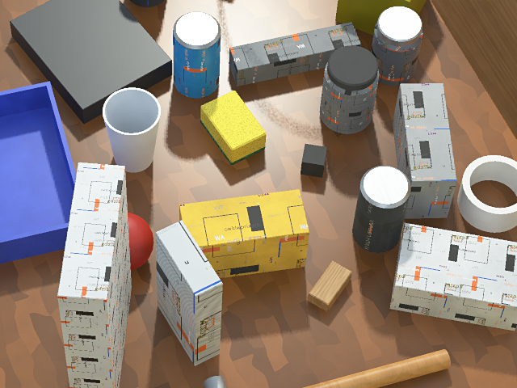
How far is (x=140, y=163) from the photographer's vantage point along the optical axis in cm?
217.9

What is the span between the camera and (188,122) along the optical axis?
7.377 feet

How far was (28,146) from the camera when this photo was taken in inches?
87.07

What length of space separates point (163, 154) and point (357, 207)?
29.9cm

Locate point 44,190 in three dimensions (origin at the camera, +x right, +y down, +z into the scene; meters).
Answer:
(-0.292, -0.005, 2.174)

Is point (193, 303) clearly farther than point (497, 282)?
No

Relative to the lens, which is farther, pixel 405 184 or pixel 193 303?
pixel 405 184

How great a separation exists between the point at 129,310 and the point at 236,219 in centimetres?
18.6

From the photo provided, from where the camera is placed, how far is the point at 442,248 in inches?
81.85

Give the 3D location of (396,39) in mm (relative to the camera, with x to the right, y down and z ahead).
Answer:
(191, -215, 2208)

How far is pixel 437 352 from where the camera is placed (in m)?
2.043

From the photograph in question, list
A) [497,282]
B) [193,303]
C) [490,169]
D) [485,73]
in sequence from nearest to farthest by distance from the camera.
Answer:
1. [193,303]
2. [497,282]
3. [490,169]
4. [485,73]

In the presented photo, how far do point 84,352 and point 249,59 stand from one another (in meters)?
0.579

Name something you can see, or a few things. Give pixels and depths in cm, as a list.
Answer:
- block (329, 286): 209.0 cm

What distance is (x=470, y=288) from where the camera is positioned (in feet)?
6.721

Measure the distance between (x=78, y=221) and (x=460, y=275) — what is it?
53.4 cm

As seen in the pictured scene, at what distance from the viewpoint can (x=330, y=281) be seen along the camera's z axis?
6.871 feet

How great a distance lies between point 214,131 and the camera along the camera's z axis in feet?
7.252
